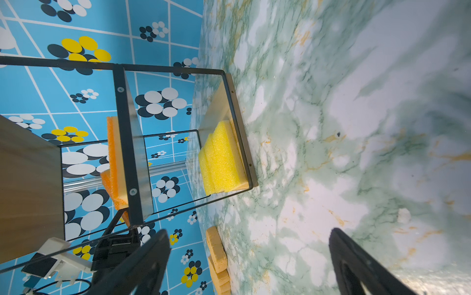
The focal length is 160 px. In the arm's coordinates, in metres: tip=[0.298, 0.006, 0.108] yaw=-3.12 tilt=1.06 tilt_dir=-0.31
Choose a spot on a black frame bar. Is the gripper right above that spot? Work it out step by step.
Black frame bar: pixel (125, 128)
Spot straight below the gripper: (345, 193)
Error right in the image ≈ -0.189 m
Error up in the image ≈ 0.048 m
Image right, in the arm's axes = (cos(yaw), sin(yaw)) = (cos(-3.12), sin(-3.12)) = (-1.000, -0.022)
Image up, in the arm's axes = (-sin(yaw), cos(yaw)) = (0.022, -1.000)
Move = error right × image right + error up × image up = -0.189 × (-1.000, -0.022) + 0.048 × (0.022, -1.000) = (0.190, -0.044) m
New position = tip + move = (0.298, 0.006) + (0.190, -0.044) = (0.488, -0.038) m
Distance to move = √(0.190² + (-0.044)²) = 0.195 m
Lined up (within 0.02 m)? 0.195 ≥ 0.02, so no
